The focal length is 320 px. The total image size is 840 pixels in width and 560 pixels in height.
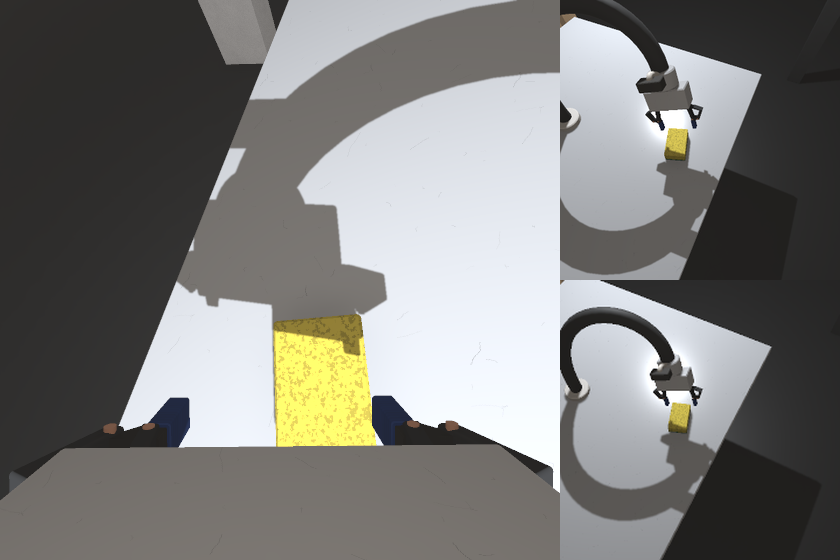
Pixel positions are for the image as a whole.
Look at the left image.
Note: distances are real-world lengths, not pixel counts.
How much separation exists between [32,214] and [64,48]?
117.5 centimetres

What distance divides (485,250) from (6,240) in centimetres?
193.4

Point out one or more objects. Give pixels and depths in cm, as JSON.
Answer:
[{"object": "sponge", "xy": [322, 383], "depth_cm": 21.8}]

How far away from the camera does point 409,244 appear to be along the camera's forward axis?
0.269 meters

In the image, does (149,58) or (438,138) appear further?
(149,58)

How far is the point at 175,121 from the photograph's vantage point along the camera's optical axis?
1472 millimetres

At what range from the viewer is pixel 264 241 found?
0.306 m

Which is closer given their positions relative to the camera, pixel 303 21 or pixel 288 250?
pixel 288 250

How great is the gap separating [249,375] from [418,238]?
0.183 m

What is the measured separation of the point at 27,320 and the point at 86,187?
2.088 ft

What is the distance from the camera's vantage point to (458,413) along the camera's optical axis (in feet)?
0.729

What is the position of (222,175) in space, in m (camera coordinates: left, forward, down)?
(0.062, 0.346, -0.113)

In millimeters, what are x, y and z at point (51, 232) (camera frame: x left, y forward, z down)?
(1037, 1450, -216)

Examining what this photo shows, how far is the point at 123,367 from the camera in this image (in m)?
1.132

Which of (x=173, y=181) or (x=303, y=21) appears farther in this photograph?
(x=173, y=181)

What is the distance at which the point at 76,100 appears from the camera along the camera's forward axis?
173.1 centimetres

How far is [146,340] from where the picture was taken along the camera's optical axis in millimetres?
1142

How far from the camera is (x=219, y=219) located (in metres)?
0.329
